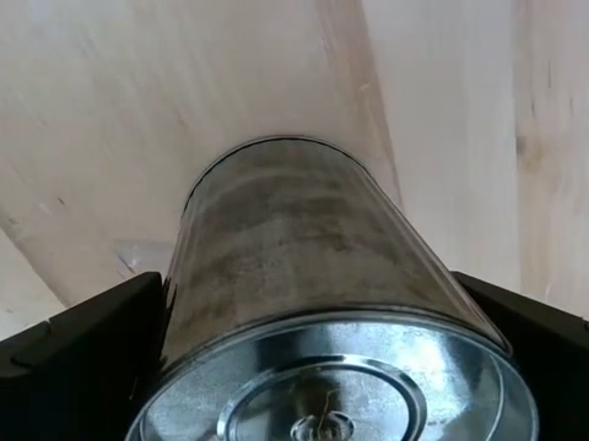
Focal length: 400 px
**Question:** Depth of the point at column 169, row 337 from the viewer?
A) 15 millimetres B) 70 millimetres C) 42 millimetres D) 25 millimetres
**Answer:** B

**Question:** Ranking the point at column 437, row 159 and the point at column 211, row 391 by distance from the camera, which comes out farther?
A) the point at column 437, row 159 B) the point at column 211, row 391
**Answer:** A

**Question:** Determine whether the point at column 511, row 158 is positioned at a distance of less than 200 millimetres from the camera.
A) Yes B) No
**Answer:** A

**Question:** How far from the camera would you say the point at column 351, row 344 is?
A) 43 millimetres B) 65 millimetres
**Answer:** B

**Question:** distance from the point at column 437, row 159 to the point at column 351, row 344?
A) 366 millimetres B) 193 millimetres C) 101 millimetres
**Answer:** C

